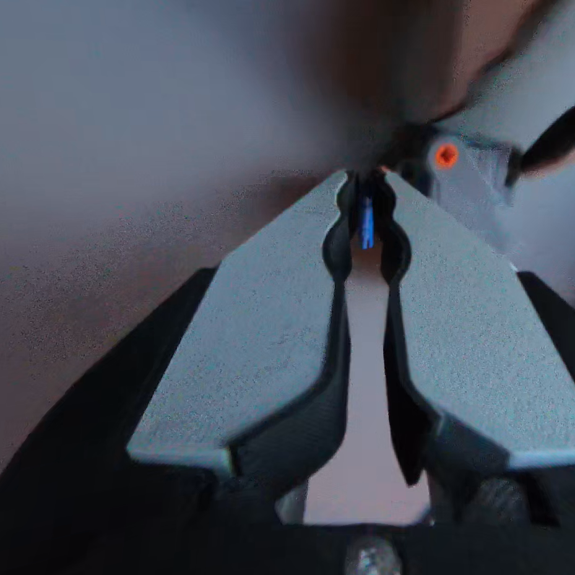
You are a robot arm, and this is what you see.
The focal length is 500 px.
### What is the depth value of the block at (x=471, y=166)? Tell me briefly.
In this image, the depth of the block at (x=471, y=166) is roughly 135 mm.

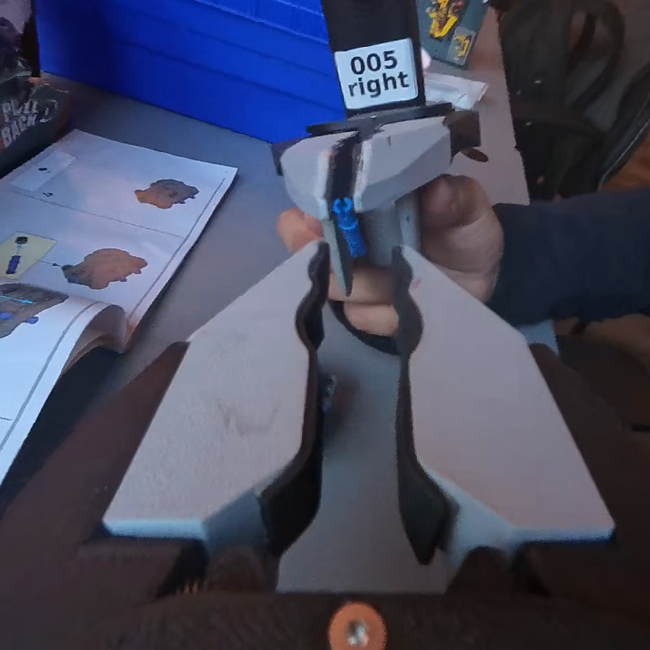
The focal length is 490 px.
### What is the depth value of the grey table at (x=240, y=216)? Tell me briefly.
In this image, the depth of the grey table at (x=240, y=216) is roughly 357 mm.

